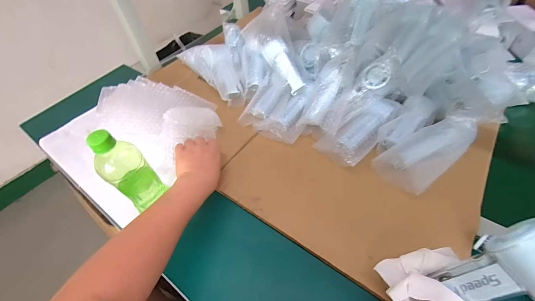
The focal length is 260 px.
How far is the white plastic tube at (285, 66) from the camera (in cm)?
59.8
